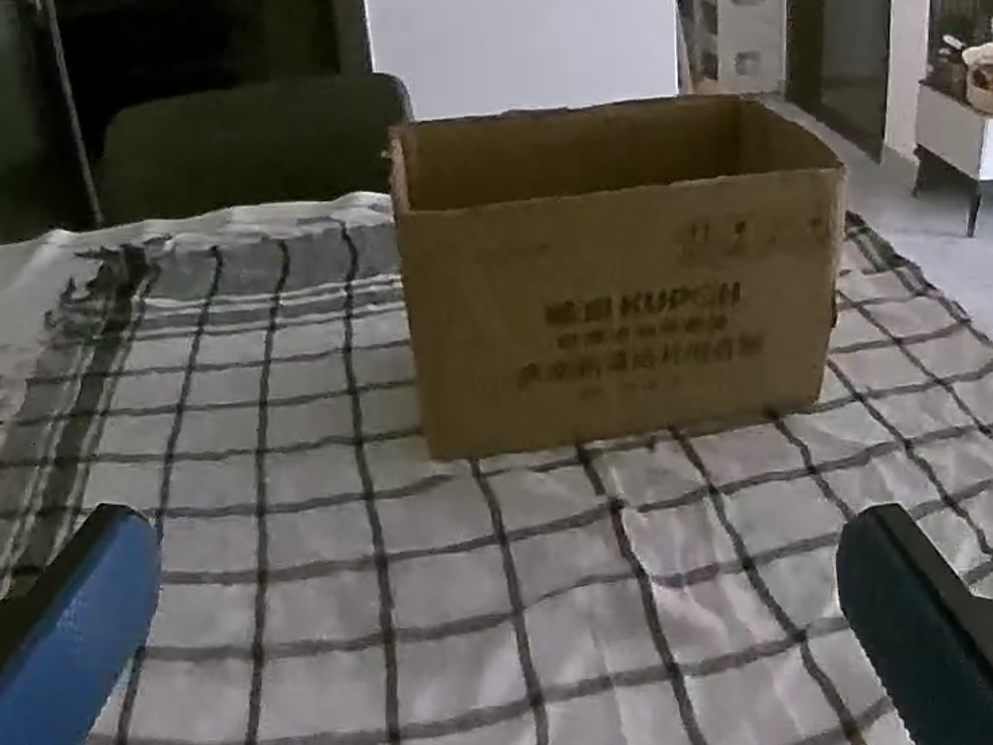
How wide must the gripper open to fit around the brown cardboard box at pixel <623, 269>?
22.4 centimetres
